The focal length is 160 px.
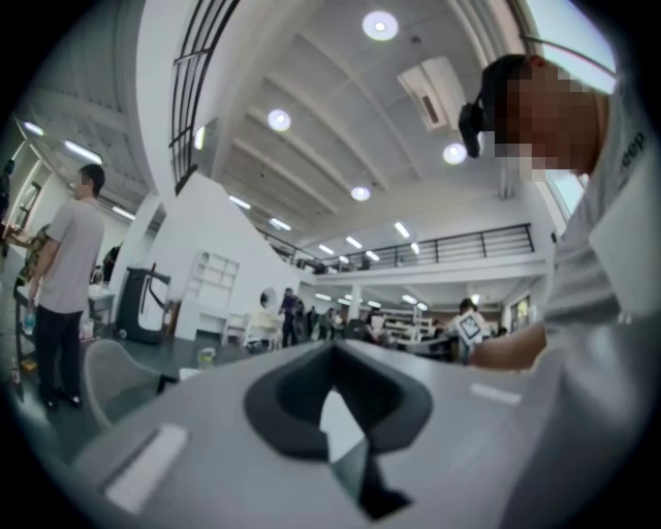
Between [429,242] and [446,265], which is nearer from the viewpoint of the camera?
[446,265]

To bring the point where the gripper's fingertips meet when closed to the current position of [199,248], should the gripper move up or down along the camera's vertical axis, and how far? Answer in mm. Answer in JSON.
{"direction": "up", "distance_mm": 432}

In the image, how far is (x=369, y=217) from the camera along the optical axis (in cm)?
607.4

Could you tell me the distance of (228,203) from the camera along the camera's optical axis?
339.5 cm

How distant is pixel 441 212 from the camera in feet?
13.512

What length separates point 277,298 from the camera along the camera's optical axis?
165.31 inches

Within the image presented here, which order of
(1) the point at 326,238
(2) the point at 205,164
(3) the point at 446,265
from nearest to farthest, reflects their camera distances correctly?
(3) the point at 446,265
(2) the point at 205,164
(1) the point at 326,238

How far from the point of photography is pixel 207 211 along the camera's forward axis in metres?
3.010

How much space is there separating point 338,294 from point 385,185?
5.763 metres

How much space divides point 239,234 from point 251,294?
1.583m

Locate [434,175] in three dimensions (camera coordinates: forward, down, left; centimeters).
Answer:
(434.9, -312.0, -352.4)

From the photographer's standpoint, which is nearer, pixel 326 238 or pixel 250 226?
pixel 250 226

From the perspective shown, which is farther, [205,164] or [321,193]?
[321,193]

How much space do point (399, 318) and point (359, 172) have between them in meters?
7.576

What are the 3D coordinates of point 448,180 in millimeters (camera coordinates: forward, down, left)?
(4019, -2801, -3830)

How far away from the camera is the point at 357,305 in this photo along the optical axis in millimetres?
5107

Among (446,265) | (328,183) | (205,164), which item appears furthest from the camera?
(328,183)

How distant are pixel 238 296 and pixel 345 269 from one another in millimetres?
4702

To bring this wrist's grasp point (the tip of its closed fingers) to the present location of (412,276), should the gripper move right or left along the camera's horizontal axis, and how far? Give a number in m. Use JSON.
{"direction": "right", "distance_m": 2.216}

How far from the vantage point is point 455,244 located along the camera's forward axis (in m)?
3.639

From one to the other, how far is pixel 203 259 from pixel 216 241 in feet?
1.726

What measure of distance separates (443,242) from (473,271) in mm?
1260

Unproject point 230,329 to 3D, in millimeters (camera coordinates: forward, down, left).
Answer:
(2909, 1397, 2214)

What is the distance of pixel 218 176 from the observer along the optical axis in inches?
202.34

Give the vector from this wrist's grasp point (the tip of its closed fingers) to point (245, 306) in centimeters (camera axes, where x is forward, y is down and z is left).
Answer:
(338.1, 96.4, 215.7)

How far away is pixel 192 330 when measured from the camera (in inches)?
89.29

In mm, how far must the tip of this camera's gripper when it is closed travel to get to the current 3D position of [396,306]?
9663
